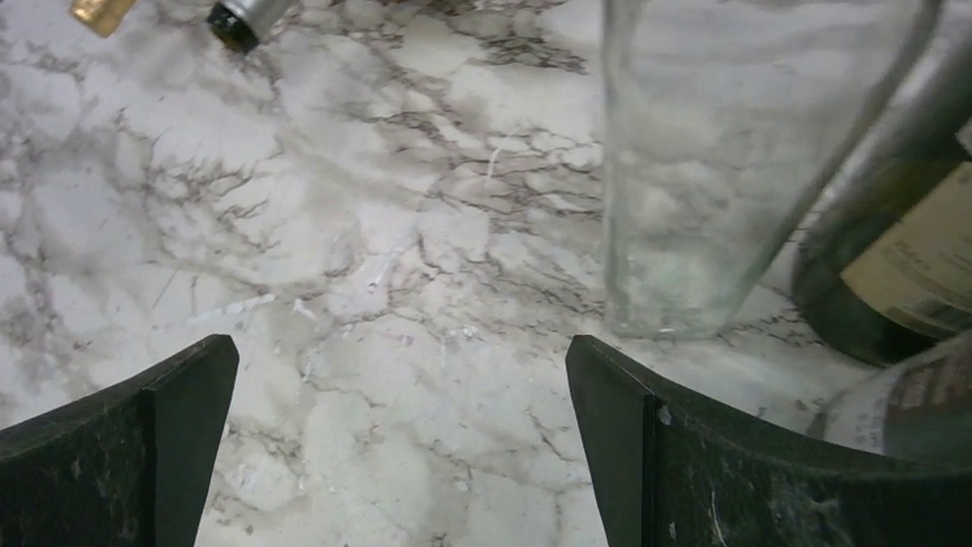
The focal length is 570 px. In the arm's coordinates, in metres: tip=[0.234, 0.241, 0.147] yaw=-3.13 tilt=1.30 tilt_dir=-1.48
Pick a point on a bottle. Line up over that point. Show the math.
Bottle: at (881, 278)
Going straight down, the gripper lands at: (494, 426)
Offset right in the picture ≈ 0.140 m
Offset up in the picture ≈ 0.028 m
Picture right, in the arm's axes = (cos(yaw), sin(yaw)) = (cos(-3.13), sin(-3.13)) = (-1.000, -0.012)
Picture up, in the arm's axes = (-sin(yaw), cos(yaw)) = (0.012, -1.000)
Move = offset right · picture right + offset up · picture up = 0.140 · (-1.000, -0.012) + 0.028 · (0.012, -1.000) = (-0.140, -0.030) m
Target = tip + move = (0.234, 0.241) + (-0.140, -0.030) = (0.094, 0.211) m
Length of the move = √((-0.140)² + (-0.030)²) = 0.143 m
Already lined up (within 0.02 m)? 0.143 ≥ 0.02, so no
